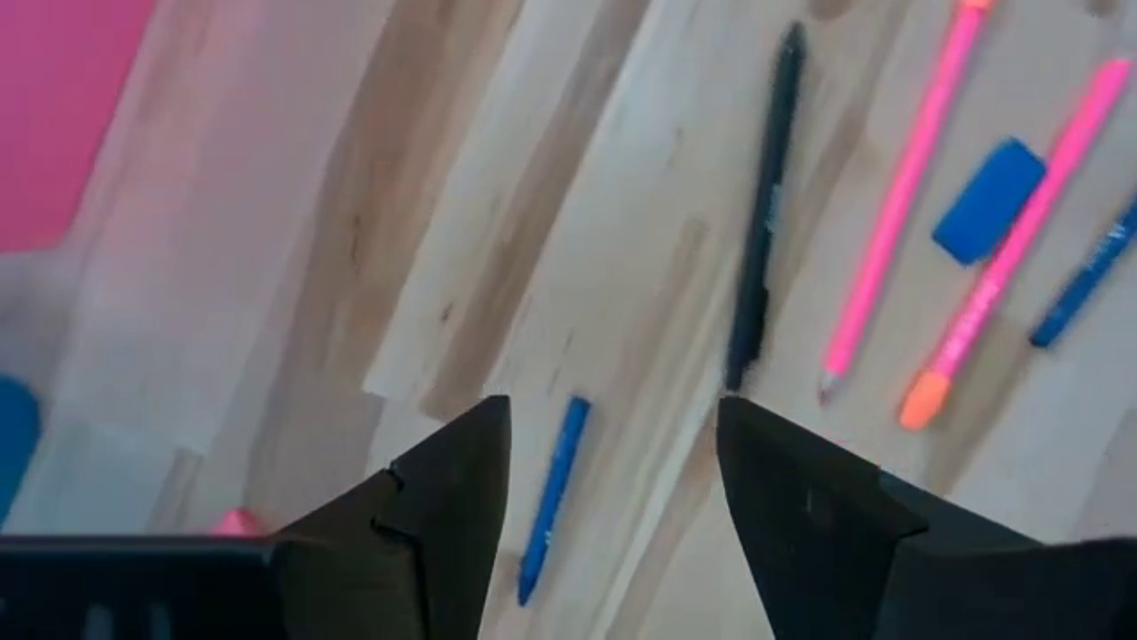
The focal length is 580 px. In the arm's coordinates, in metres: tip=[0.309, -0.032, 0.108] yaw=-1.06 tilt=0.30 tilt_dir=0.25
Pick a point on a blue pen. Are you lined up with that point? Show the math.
Blue pen: pixel (578, 406)
Spot straight below the gripper: (575, 357)
Gap right in the picture ≈ 0.001 m
Gap up in the picture ≈ -0.019 m
Picture right, in the arm's axes = (cos(yaw), sin(yaw)) = (cos(-1.06), sin(-1.06)) = (0.489, -0.872)
Picture up, in the arm's axes = (-sin(yaw), cos(yaw)) = (0.872, 0.489)
Move = gap right * picture right + gap up * picture up = 0.001 * (0.489, -0.872) + (-0.019) * (0.872, 0.489) = (-0.016, -0.010) m
New position = tip + move = (0.309, -0.032) + (-0.016, -0.010) = (0.293, -0.042) m
Length of the move = sqrt((-0.016)^2 + (-0.010)^2) = 0.019 m
Lined up (within 0.02 m)? 0.019 < 0.02, so yes
